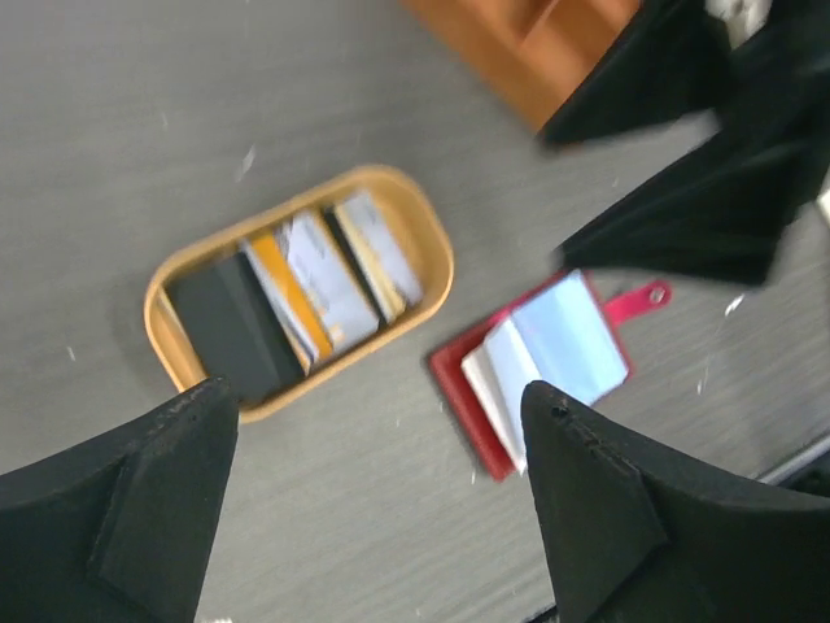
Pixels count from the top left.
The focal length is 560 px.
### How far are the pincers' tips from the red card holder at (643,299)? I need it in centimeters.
39.3

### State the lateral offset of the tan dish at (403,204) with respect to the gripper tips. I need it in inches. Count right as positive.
0.6

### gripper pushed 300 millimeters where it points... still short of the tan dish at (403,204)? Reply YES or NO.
NO

